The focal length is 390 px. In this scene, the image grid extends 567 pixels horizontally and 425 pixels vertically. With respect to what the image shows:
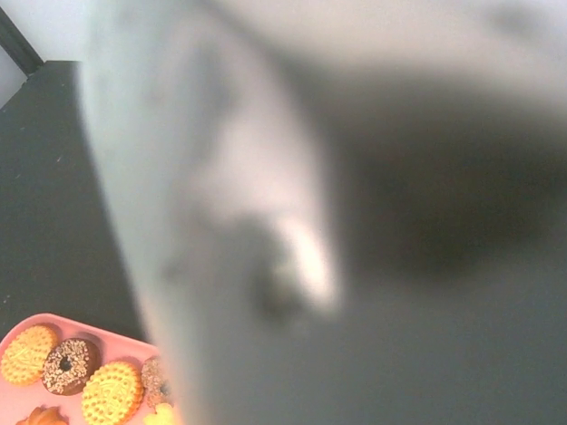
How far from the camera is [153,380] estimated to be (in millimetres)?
288

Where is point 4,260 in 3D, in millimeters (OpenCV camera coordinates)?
(-295, 51, 406)

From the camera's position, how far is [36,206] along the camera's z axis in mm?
446

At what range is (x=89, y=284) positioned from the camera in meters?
0.366

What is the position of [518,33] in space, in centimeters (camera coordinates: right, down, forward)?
(23.5, -17.9, 39.5)

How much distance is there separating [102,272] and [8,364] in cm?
10.3

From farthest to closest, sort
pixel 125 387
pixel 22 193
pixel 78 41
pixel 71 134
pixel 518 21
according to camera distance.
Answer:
pixel 78 41
pixel 71 134
pixel 22 193
pixel 518 21
pixel 125 387

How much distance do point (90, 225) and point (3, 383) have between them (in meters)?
0.161

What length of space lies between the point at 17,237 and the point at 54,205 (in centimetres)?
5.1

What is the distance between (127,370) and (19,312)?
0.490 feet

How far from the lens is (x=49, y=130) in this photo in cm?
53.0

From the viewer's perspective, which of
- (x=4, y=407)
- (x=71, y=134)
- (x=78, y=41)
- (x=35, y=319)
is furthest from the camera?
(x=78, y=41)

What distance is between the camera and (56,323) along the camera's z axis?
1.112 feet

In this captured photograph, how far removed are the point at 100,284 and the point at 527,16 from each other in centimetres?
48.8

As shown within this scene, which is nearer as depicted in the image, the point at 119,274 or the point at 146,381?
the point at 146,381

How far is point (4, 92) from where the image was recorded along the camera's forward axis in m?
0.663

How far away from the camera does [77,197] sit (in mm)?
439

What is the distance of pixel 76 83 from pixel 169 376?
1.612 ft

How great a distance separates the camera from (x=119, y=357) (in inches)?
12.34

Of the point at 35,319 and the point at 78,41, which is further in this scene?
the point at 78,41

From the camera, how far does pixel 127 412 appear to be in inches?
10.96

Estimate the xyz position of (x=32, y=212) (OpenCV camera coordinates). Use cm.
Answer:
(-28.7, 0.0, 44.0)

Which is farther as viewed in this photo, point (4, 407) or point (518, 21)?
point (518, 21)
